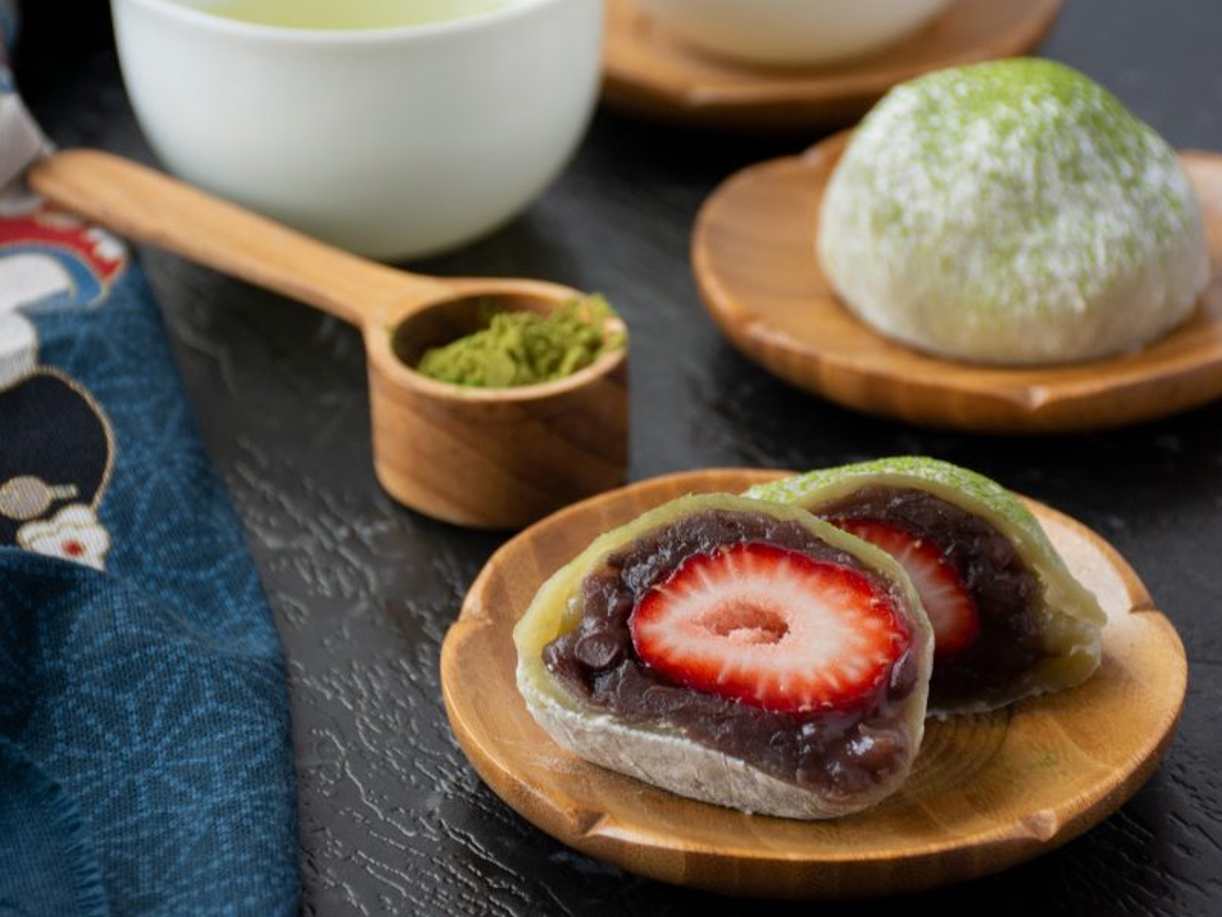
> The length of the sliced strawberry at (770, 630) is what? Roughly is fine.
About 0.04m
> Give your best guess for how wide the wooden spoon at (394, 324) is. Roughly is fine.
About 0.03m
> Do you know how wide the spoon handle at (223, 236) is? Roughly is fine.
About 0.01m
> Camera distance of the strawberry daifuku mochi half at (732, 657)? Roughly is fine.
About 0.37m
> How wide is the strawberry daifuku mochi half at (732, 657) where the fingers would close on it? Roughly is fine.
About 0.05m
